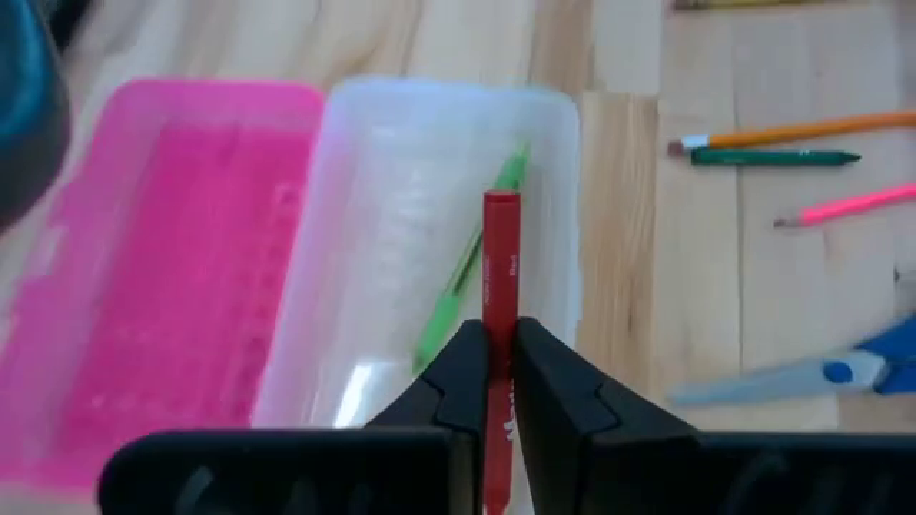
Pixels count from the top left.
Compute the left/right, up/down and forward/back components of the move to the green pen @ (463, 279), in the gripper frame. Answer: 1.0 centimetres to the left, 3.6 centimetres down, 12.7 centimetres forward.
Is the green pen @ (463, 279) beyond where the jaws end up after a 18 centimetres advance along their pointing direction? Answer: No.
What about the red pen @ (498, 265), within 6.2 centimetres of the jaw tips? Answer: Yes.
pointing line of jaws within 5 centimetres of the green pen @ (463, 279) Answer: Yes.
